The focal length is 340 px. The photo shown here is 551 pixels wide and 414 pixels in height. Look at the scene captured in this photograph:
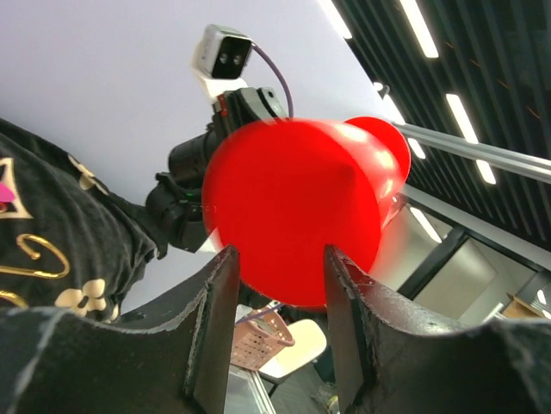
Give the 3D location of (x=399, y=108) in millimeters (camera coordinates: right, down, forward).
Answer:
(1227, -1022, 3449)

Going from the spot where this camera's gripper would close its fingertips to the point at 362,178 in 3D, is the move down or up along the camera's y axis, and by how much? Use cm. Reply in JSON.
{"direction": "up", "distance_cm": 3.1}

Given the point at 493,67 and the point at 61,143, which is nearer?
the point at 61,143

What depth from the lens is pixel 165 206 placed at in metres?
0.40

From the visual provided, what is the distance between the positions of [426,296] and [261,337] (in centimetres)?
366.2

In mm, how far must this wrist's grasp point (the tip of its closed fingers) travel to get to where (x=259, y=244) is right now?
10

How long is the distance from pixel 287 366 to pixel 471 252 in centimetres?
304.3

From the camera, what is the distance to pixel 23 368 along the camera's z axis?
31mm

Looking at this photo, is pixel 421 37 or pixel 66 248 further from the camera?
pixel 421 37

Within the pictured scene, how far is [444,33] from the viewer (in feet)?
7.42

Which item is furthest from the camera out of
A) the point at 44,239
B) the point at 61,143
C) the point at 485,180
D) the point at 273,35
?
the point at 485,180

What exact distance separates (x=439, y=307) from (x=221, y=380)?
14.865 feet

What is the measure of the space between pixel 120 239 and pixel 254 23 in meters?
0.54

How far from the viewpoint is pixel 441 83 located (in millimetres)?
2621

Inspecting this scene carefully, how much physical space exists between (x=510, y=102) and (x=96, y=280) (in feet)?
8.88

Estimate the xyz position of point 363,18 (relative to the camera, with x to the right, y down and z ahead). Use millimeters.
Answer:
(675, -1520, 2684)

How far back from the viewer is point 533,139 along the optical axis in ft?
7.74

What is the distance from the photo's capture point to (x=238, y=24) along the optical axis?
28.04 inches

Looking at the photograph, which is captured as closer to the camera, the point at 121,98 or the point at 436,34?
the point at 121,98

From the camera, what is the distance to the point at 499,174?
10.199ft

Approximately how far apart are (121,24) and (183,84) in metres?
0.15

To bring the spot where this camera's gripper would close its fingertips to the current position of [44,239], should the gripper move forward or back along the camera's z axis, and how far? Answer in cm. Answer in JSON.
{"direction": "forward", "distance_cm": 41.1}

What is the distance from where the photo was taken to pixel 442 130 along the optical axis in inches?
124.64

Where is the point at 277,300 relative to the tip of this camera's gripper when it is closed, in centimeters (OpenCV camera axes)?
(-0.2, 2.3, 0.3)

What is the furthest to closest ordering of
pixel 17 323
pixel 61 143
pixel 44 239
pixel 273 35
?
1. pixel 273 35
2. pixel 61 143
3. pixel 44 239
4. pixel 17 323

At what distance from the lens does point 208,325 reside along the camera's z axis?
80 millimetres

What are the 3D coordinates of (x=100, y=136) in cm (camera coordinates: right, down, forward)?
(-37.1, -14.6, 68.8)
